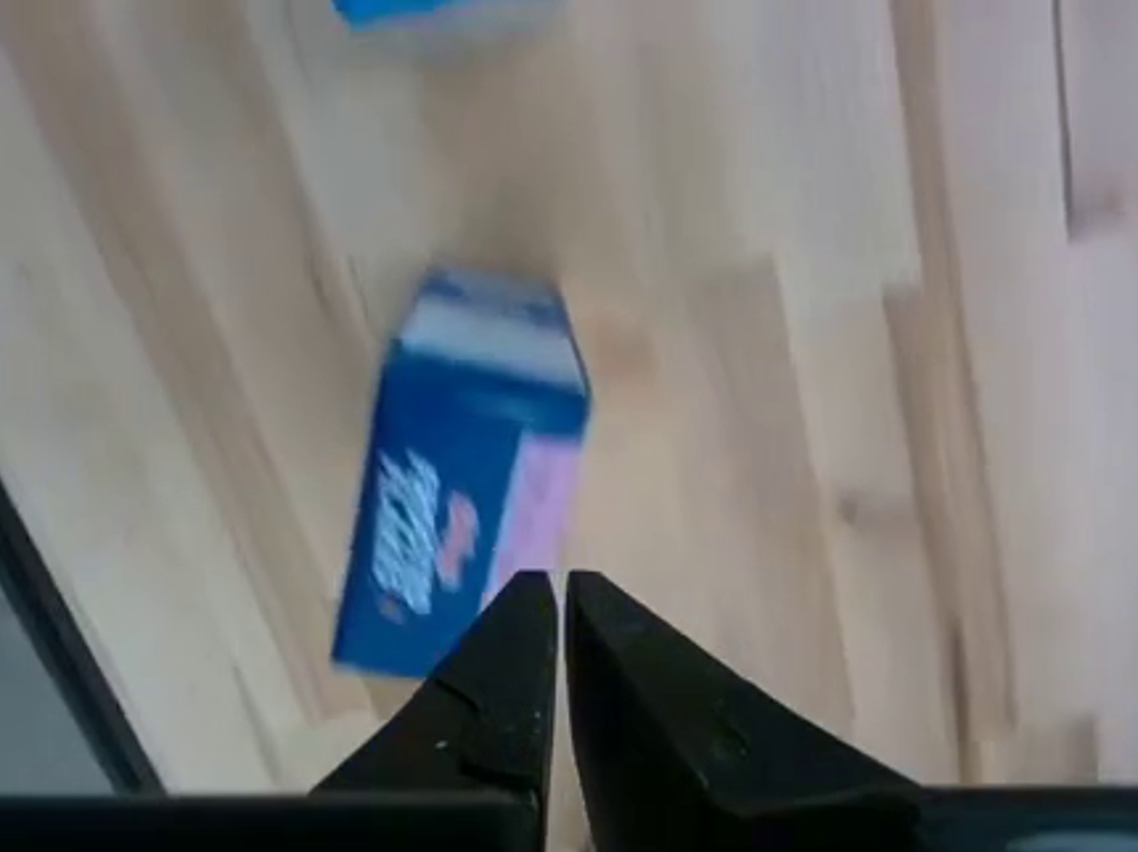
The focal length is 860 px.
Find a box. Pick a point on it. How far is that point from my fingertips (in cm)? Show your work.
Where the fingertips would meet: pixel (575, 615), depth: about 10.9 cm
Box: pixel (482, 408), depth: about 16.2 cm
Forward = object depth - fingertip depth = 16.2 - 10.9 = 5.3 cm
Right of the fingertips: about -1.2 cm
Down from the fingertips: about -3.0 cm
Total distance = sqrt(forward^2 + right^2 + down^2) = sqrt(5.3^2 + (-1.2)^2 + (-3.0)^2) = 6.2 cm
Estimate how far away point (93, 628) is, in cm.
32.9
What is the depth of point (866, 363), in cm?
28.0
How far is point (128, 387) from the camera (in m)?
0.293
